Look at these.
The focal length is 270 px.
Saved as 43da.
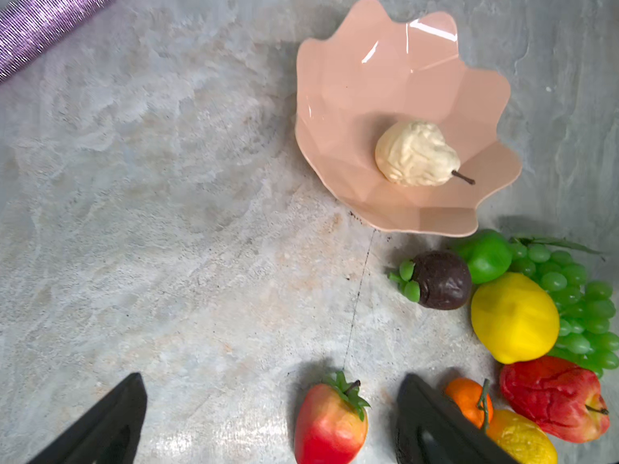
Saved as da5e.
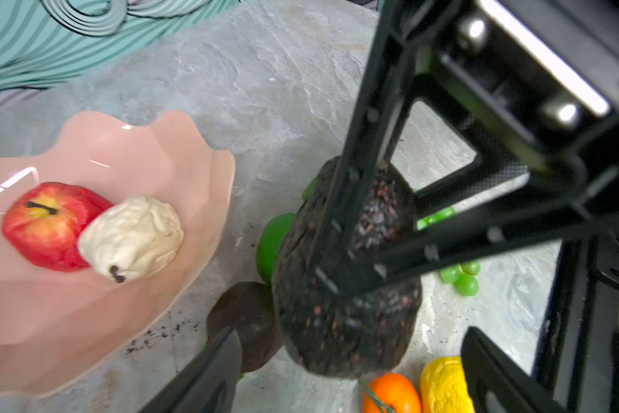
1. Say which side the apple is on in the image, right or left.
Left.
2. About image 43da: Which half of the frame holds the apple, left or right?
Right.
